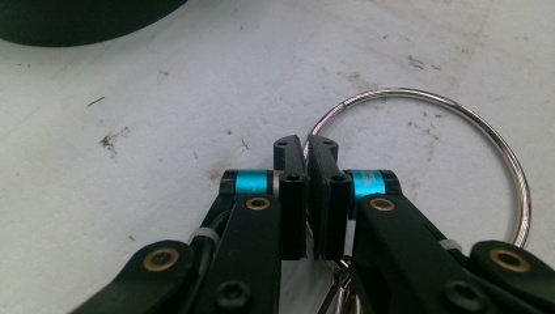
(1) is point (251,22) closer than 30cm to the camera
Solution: yes
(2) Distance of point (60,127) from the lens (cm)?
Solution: 12.0
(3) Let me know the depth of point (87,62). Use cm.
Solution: 13.6
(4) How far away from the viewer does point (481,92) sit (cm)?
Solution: 12.9
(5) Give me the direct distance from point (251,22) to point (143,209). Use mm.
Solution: 105
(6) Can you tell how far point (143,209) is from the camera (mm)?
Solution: 105
